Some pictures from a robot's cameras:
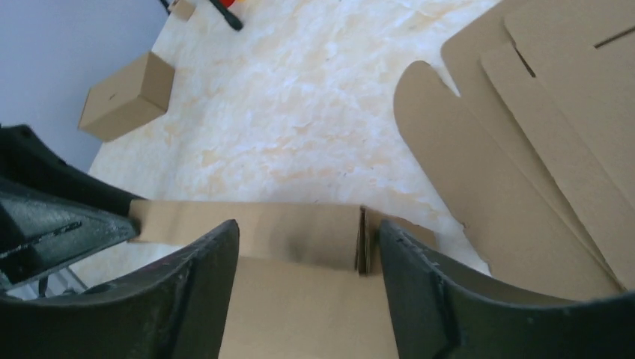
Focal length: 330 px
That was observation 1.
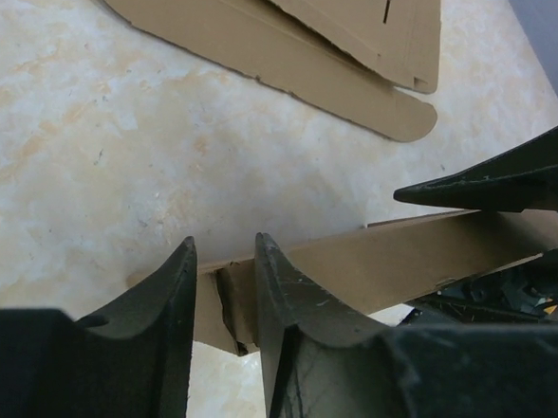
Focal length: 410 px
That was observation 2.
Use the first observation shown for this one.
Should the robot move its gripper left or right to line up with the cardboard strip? right
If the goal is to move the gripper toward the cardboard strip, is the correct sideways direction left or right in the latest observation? left
